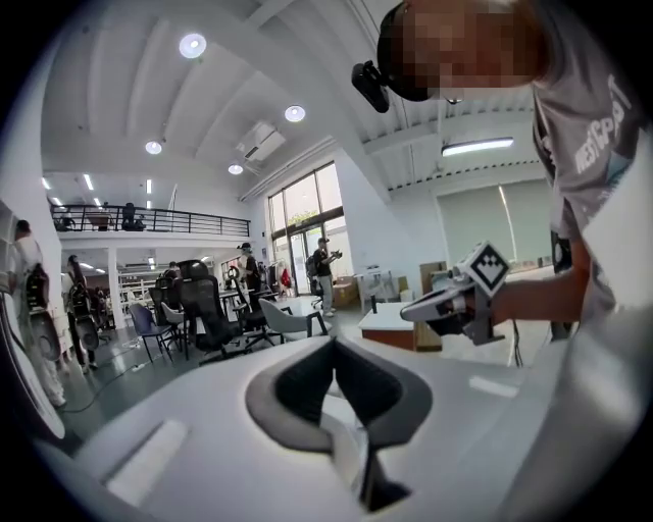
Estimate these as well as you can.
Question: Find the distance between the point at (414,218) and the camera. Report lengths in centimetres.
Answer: 334.9 centimetres

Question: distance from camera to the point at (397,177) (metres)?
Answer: 2.924 metres

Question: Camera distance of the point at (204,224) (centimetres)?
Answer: 474.5 centimetres

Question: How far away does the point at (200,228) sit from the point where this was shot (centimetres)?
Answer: 461.8 centimetres

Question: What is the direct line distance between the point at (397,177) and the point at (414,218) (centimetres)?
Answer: 105.5 centimetres

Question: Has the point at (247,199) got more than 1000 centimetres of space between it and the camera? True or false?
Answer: false

